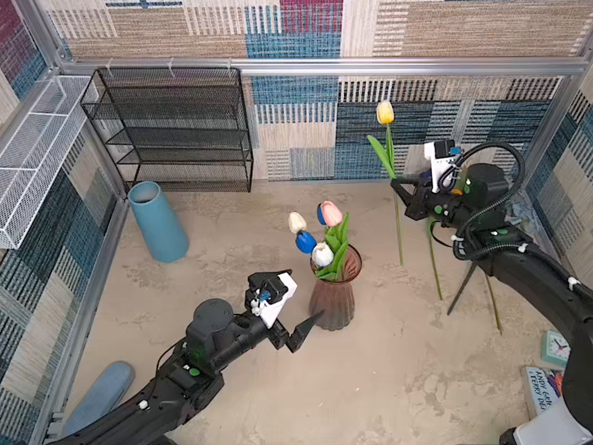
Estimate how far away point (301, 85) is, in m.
1.044
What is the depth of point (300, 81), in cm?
103.5
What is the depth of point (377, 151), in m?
0.824
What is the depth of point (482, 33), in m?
0.946
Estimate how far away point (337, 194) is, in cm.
121.9
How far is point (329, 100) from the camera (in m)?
1.084
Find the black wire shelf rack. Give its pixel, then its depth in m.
(188, 129), 1.132 m
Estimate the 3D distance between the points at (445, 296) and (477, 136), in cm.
48.3
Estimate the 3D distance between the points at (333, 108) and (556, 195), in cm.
64.5
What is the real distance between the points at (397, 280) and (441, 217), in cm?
30.9
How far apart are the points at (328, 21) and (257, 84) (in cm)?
23.0
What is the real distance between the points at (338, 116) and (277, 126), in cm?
16.6
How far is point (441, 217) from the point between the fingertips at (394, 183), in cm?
13.9
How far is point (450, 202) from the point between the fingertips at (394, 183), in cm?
14.2
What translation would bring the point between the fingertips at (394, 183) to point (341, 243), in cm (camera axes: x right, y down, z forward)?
-11.5, 12.0, -6.9
